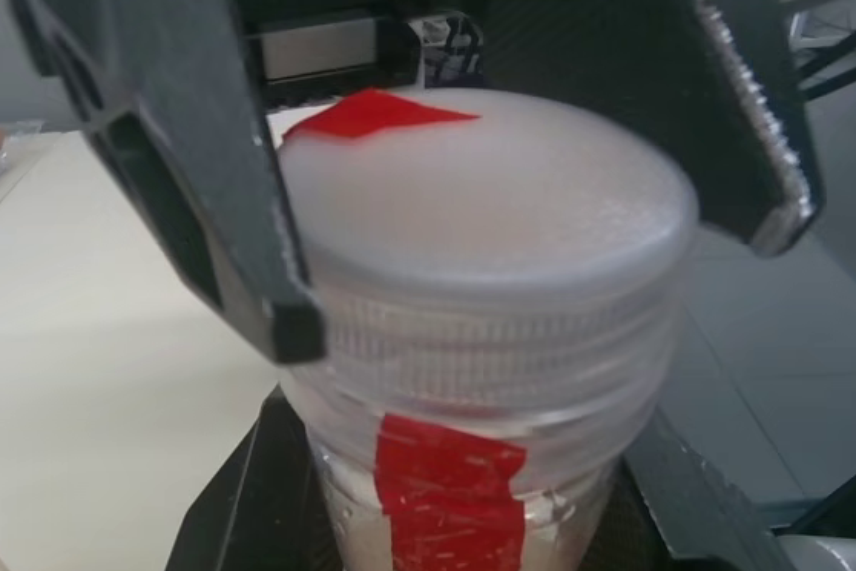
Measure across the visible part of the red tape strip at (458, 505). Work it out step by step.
True size ≈ 1.3 cm
Opposite edges: (379, 498), (521, 512)
Size in pixels = √((521 − 379)² + (512 − 498)²) = 143 px
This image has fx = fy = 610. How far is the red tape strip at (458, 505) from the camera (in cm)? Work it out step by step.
Depth = focal length × true size ÷ size in pixels = 610 × 1.3 ÷ 143 = 5.5 cm
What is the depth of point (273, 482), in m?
0.063
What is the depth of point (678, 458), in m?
0.065
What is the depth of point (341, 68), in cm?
10.5
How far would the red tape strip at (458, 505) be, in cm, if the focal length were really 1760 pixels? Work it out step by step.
Depth = focal length × true size ÷ size in pixels = 1760 × 1.3 ÷ 143 = 16.0 cm
